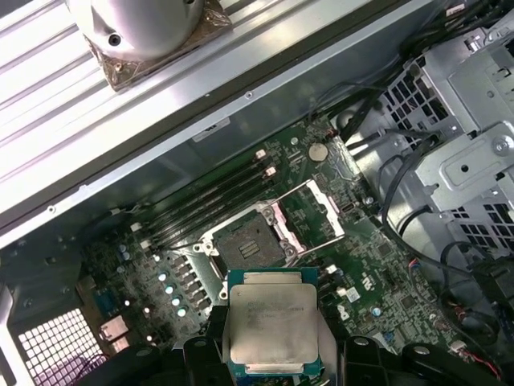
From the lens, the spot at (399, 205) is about 347 millimetres away.
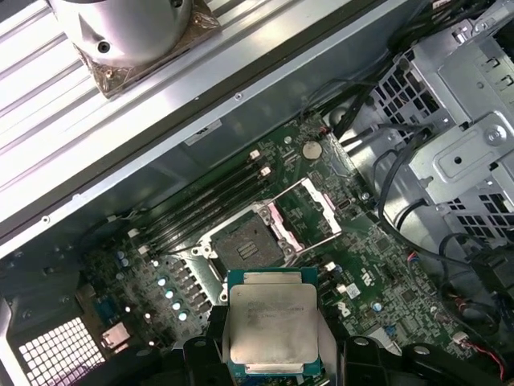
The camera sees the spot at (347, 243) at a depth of 331 millimetres.
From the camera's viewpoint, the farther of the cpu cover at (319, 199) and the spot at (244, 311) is the cpu cover at (319, 199).
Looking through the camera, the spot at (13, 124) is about 375 millimetres away.
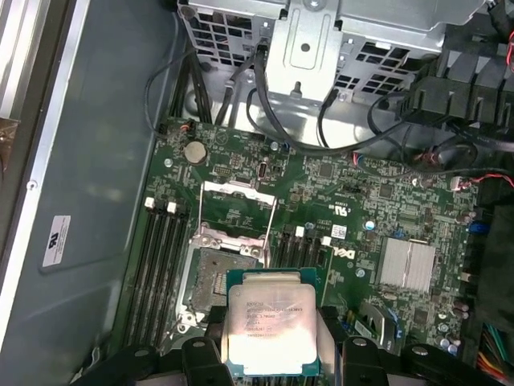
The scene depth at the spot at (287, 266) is 288 millimetres.
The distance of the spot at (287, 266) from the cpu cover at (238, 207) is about 69 millimetres.
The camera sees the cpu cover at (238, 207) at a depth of 296 millimetres.
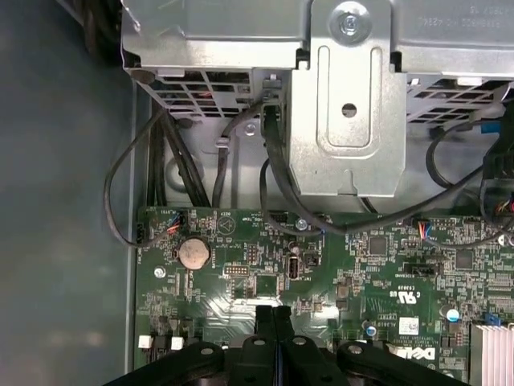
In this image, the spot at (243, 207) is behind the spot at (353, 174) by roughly 96 millimetres.
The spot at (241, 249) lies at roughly 214 millimetres from the camera.
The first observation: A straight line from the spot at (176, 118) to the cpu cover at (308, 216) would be 189 millimetres long.
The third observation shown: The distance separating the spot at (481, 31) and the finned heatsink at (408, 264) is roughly 187 millimetres.
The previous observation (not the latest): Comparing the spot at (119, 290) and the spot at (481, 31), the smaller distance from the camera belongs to the spot at (481, 31).
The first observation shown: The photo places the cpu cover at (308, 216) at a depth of 335 millimetres.
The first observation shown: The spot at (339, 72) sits 256 millimetres from the camera.
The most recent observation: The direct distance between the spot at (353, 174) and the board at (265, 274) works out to 108 millimetres.
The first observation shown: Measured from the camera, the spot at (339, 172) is 338 millimetres away.
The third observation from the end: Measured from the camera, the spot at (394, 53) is 300 millimetres away.
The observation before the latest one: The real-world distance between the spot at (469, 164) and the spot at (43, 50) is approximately 333 millimetres.
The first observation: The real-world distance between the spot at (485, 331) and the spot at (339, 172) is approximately 215 millimetres.
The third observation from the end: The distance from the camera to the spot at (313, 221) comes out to 335 millimetres.
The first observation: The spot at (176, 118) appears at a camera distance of 192 millimetres.
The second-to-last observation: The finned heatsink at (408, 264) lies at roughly 281 millimetres from the camera.
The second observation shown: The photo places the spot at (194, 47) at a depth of 376 millimetres.
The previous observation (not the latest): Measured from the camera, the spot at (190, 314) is 287 millimetres away.
